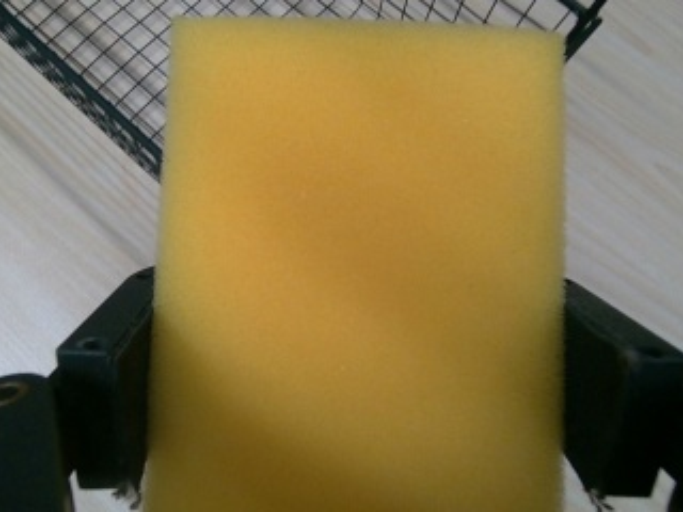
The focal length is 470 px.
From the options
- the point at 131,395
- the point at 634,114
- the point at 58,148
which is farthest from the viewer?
the point at 634,114

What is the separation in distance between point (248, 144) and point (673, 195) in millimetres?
257

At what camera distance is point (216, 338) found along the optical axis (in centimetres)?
7.1

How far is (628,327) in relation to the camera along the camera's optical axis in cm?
7.4

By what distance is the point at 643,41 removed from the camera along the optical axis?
0.894 feet

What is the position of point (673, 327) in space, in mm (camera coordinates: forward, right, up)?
(234, 156, -34)

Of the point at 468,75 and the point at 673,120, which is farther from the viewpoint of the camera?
the point at 673,120

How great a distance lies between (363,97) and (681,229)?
0.241 meters

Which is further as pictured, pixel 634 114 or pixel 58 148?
pixel 634 114

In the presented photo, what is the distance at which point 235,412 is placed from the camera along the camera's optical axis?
0.071 meters

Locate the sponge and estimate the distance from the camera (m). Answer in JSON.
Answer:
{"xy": [359, 265], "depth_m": 0.072}

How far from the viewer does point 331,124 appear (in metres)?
0.072

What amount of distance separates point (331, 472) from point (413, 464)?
13mm

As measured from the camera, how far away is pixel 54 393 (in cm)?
6.0

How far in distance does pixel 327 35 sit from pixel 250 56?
0.040ft

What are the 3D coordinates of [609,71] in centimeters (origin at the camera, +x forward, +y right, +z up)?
(26.5, 14.5, 10.1)

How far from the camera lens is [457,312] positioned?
0.243 ft

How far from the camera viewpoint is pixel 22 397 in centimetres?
5.7

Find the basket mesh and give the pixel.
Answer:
(90, 65)
